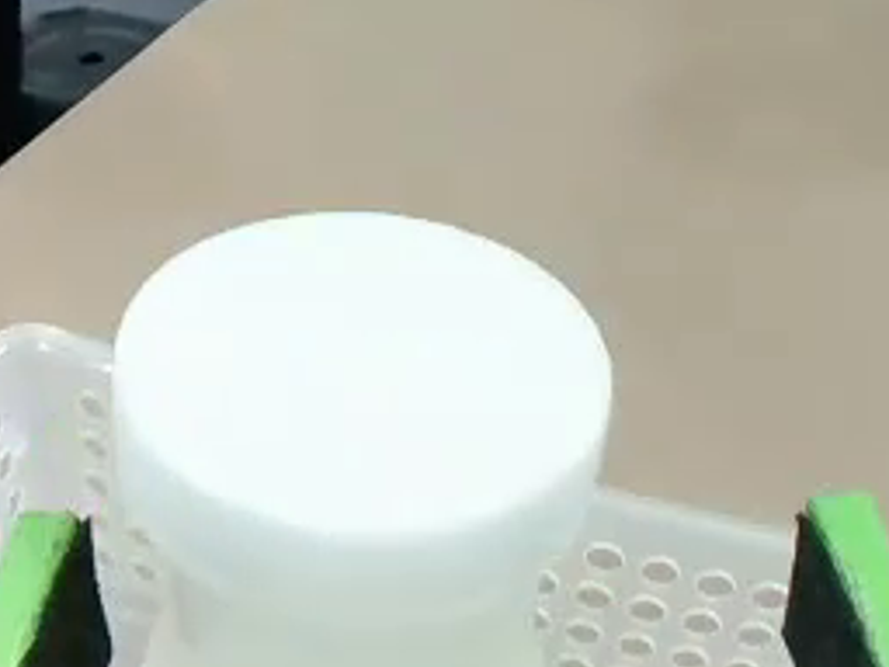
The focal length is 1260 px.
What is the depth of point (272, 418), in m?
0.12
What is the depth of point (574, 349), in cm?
12.7
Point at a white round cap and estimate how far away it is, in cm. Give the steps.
Pixel: (359, 397)
Endpoints: (116, 420), (605, 420)
Apparent size = 605 - 116 = 489 px
True size: about 4.7 cm
Distance from the camera = focal length * true size / apparent size = 1260 * 4.7 / 489 = 12.1 cm
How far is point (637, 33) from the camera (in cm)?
64.3
